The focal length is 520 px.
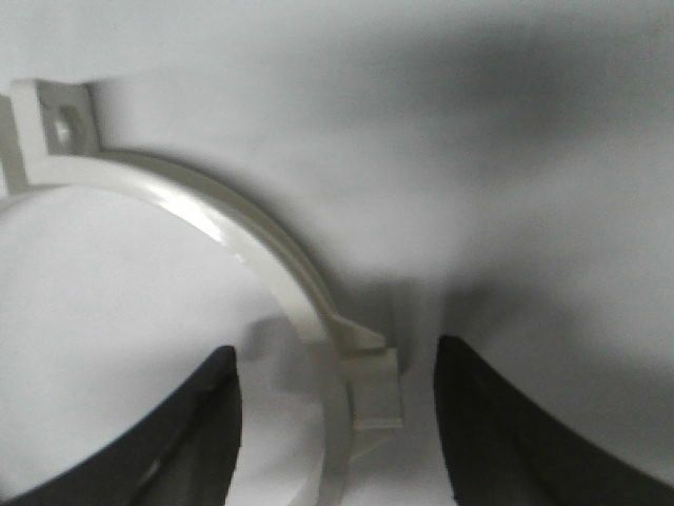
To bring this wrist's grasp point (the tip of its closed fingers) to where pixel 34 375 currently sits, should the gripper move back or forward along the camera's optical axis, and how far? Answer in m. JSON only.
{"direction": "forward", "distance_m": 0.019}

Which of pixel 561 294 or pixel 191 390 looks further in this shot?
pixel 561 294

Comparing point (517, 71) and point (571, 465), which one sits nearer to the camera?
point (571, 465)

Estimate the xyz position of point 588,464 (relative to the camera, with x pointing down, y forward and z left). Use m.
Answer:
(0.029, 0.068, -0.033)

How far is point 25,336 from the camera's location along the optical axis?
0.436 feet

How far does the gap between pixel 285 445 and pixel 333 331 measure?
0.136 ft

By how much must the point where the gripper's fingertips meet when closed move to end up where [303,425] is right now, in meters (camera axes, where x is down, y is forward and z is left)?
(0.015, 0.015, 0.011)

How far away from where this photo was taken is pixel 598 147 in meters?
0.114

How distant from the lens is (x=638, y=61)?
11.0 cm

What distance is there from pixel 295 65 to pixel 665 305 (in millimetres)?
99

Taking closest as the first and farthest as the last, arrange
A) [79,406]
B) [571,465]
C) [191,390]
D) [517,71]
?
[571,465] < [191,390] < [517,71] < [79,406]

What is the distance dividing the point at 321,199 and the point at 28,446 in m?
0.103

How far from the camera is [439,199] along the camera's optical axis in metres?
0.118

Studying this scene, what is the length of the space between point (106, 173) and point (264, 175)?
3.3 centimetres

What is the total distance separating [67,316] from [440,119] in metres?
0.102

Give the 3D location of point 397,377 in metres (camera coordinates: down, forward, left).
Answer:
(0.030, 0.113, -0.014)

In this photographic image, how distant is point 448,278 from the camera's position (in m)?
0.122

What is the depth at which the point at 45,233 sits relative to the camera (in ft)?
0.414

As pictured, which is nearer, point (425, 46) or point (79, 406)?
point (425, 46)

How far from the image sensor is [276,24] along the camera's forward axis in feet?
0.371

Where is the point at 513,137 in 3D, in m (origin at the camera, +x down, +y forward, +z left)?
(-0.023, 0.114, -0.039)

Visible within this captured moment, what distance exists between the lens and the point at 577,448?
7.2 centimetres

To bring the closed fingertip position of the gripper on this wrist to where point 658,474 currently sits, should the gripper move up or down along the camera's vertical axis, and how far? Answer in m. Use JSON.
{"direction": "down", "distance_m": 0.025}

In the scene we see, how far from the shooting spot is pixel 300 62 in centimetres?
11.4

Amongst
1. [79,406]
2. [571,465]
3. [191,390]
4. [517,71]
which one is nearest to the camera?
[571,465]

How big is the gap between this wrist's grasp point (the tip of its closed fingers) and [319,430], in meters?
0.023
